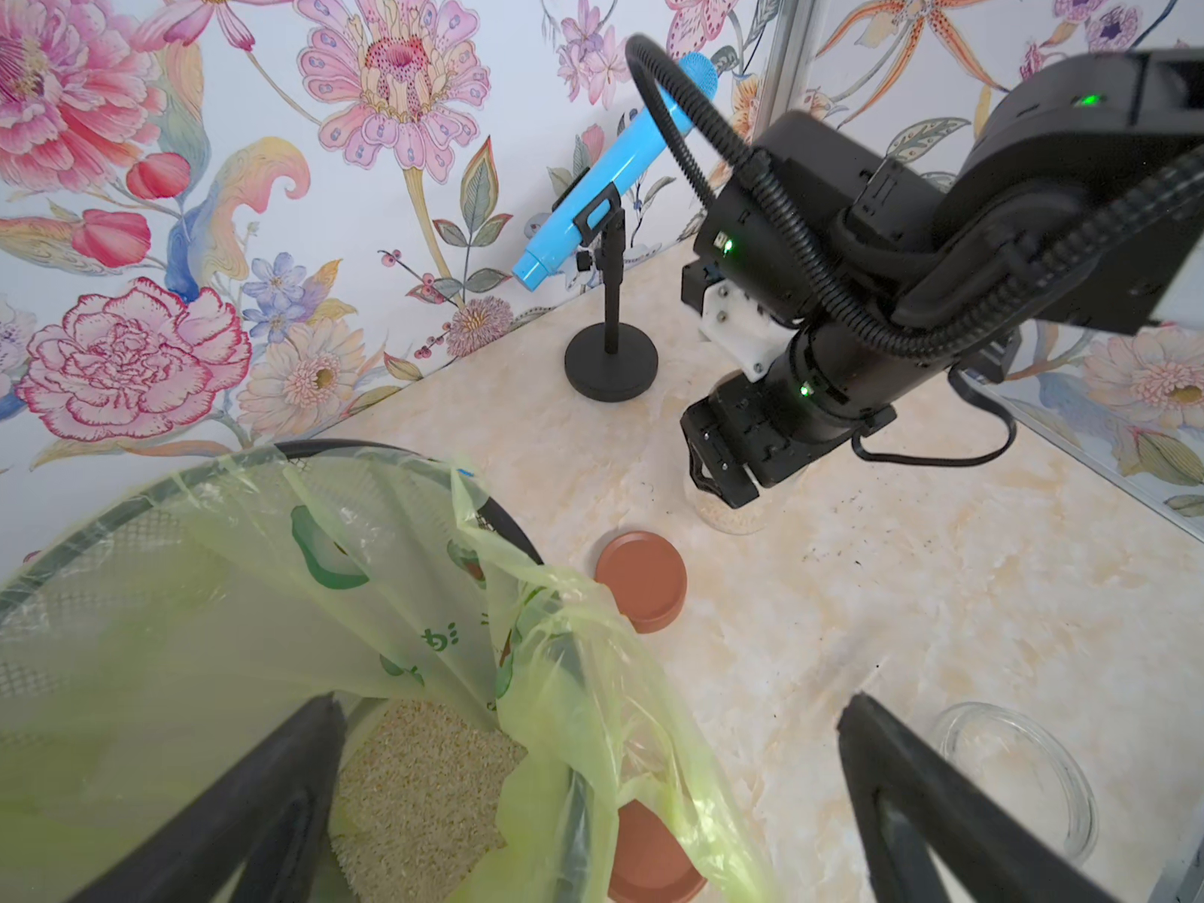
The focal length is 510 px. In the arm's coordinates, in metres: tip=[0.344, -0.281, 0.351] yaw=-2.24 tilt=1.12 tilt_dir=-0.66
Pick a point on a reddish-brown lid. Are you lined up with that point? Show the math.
Reddish-brown lid: at (643, 569)
Spot straight below the gripper: (597, 772)
Offset right in the image ≈ 0.040 m
Offset up in the image ≈ 0.170 m
Image right, in the arm's axes = (cos(yaw), sin(yaw)) = (cos(-2.24), sin(-2.24)) = (-0.620, -0.784)
Image up, in the arm's axes = (-sin(yaw), cos(yaw)) = (0.784, -0.620)
Move = offset right × image right + offset up × image up = 0.040 × (-0.620, -0.784) + 0.170 × (0.784, -0.620) = (0.108, -0.137) m
New position = tip + move = (0.344, -0.281) + (0.108, -0.137) = (0.452, -0.418) m
Length of the move = √(0.108² + (-0.137)²) = 0.174 m
Lined up (within 0.02 m)? 0.174 ≥ 0.02, so no
